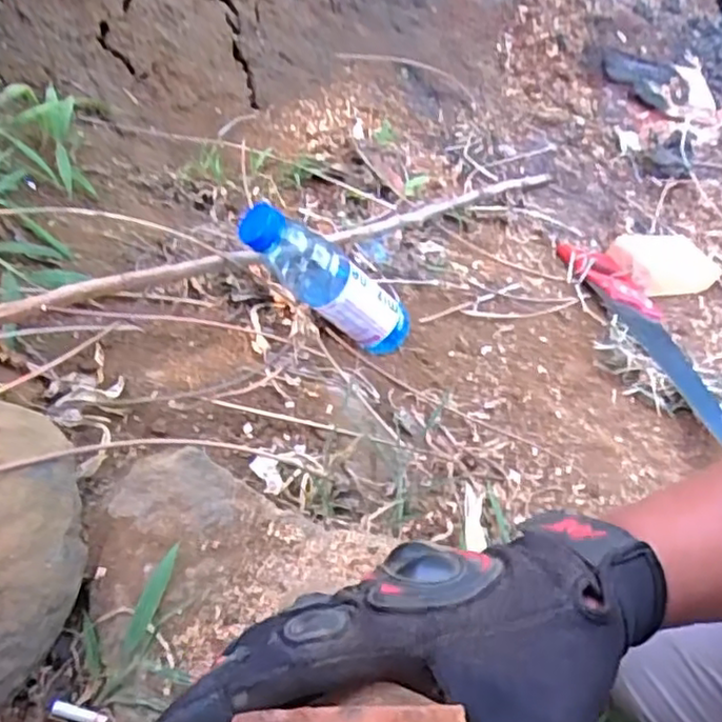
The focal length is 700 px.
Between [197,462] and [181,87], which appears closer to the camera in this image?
[197,462]

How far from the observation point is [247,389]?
60.8 cm

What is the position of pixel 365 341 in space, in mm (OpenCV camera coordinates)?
(5, -20, 737)

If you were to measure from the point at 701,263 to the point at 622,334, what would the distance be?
30.5 cm

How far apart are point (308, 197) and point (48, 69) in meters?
0.325

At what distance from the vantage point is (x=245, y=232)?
2.100 feet

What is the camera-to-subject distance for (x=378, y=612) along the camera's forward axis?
0.261 m

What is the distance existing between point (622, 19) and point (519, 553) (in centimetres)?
145.3

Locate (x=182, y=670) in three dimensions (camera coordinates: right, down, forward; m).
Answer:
(-0.102, 0.178, 0.403)

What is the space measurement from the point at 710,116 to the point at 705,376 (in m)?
0.625

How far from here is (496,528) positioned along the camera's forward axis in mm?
690

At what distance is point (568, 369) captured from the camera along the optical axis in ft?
2.808

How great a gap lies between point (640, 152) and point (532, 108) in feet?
0.679

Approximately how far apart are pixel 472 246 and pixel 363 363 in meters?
0.316

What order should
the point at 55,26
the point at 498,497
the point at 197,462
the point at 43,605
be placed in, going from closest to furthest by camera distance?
the point at 43,605 → the point at 197,462 → the point at 498,497 → the point at 55,26

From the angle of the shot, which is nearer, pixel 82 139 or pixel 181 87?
pixel 82 139

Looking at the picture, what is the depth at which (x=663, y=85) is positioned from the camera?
1308mm

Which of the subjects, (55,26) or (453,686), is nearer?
(453,686)

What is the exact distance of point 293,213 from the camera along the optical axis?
877 millimetres

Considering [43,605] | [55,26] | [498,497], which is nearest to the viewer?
[43,605]

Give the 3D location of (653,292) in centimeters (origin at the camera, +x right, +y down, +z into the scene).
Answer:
(42.0, -9.9, 101.2)

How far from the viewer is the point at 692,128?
1253 millimetres

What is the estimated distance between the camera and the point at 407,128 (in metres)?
1.083
